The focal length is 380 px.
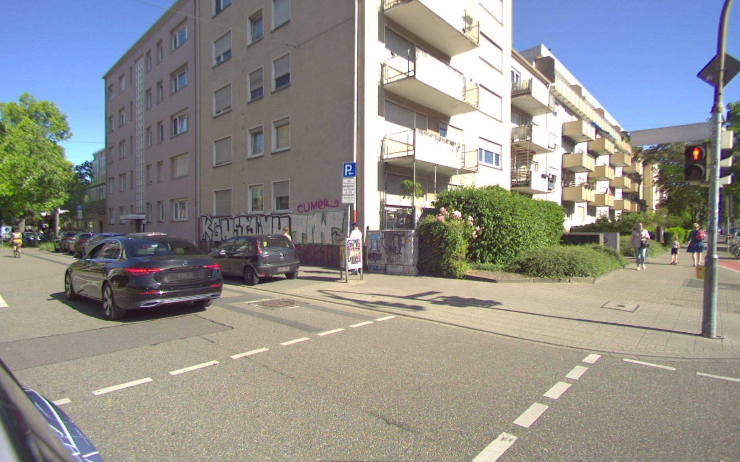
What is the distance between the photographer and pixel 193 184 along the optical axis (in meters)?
23.1

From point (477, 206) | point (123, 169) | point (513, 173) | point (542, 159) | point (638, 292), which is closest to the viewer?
point (638, 292)

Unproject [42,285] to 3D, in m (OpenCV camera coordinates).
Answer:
(-9.35, 1.59, 11.17)

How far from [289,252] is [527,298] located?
658cm

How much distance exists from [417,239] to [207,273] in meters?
7.18

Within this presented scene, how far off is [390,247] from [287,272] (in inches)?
135

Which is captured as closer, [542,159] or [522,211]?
[522,211]

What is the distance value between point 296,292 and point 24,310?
5414 mm

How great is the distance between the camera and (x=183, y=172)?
24.9 m

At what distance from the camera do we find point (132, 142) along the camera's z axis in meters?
31.6

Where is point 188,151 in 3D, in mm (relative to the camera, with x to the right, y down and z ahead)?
(-10935, -4707, 23872)

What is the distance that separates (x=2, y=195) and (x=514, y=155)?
44.6 m

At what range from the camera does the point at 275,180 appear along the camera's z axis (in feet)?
57.8

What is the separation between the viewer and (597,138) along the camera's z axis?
38209mm

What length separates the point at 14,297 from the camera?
29.8ft

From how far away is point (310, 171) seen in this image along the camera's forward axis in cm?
1588

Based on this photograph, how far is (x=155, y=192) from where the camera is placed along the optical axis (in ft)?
90.8

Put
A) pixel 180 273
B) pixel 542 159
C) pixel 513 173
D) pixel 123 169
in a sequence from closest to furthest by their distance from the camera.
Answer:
pixel 180 273
pixel 513 173
pixel 542 159
pixel 123 169

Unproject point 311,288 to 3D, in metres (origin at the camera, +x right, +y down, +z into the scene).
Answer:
(-1.41, 1.54, 10.32)

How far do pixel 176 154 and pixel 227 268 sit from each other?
21667mm

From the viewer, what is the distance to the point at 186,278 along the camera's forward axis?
20.5 ft

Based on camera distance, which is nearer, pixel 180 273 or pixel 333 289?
pixel 180 273

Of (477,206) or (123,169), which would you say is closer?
(477,206)
